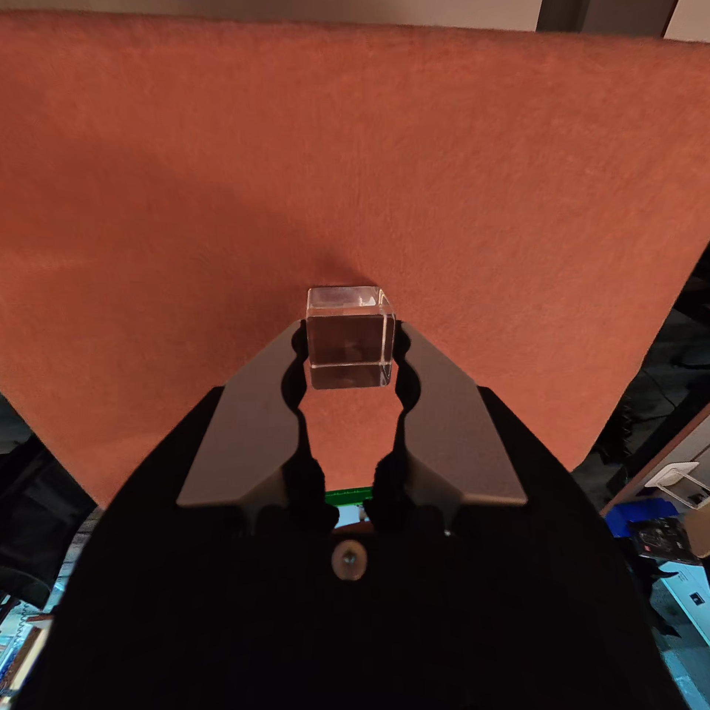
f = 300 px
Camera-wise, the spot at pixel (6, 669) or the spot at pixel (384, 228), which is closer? the spot at pixel (384, 228)
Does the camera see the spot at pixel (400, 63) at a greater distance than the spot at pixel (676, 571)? nope
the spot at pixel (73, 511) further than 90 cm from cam yep
